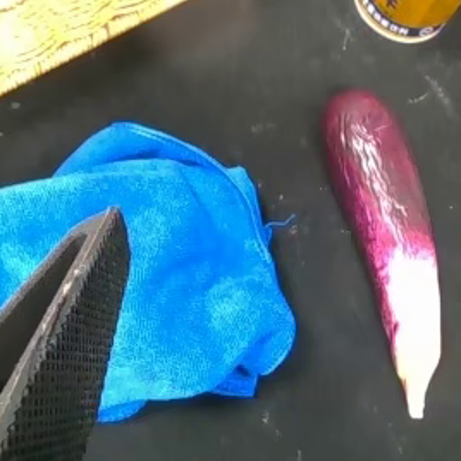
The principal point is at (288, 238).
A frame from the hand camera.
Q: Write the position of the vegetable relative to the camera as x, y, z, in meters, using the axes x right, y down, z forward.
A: (0.047, -0.007, 0.279)
